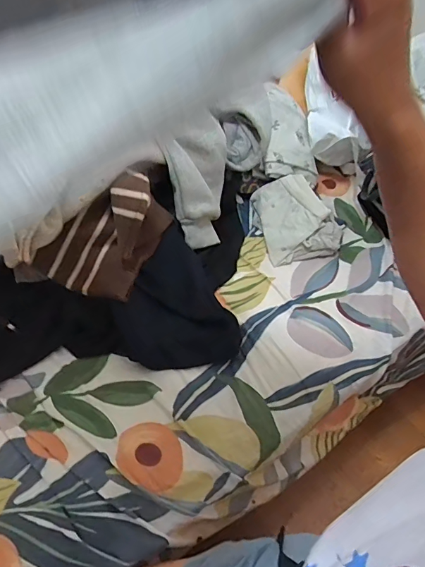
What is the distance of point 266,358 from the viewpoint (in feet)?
2.32

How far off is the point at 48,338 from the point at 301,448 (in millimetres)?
529

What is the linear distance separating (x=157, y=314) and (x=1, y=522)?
0.38m

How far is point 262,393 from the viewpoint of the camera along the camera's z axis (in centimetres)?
67.4

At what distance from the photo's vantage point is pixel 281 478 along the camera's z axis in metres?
0.74

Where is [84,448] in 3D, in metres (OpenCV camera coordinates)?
(-0.199, 0.256, 0.615)

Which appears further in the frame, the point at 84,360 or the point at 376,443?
the point at 376,443

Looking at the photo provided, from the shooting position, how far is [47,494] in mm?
576

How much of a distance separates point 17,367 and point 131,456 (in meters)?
0.28

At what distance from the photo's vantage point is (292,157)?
36.14 inches

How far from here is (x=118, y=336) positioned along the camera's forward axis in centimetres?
72.6

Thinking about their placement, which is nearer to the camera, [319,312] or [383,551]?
[383,551]

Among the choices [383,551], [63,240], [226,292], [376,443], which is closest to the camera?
[383,551]

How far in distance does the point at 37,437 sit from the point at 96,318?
0.715 feet

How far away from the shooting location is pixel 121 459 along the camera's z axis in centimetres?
60.5

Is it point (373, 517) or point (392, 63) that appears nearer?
point (392, 63)

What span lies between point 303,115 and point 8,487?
963 mm

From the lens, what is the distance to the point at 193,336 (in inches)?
28.33

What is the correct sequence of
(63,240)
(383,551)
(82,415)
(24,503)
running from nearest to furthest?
(383,551)
(24,503)
(82,415)
(63,240)

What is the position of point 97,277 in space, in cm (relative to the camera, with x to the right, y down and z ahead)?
(-21.7, -1.1, 75.0)

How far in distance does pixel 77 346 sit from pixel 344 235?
1.964ft

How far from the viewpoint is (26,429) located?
0.64 m

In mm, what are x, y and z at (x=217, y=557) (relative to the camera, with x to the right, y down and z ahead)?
(7, 372, 532)
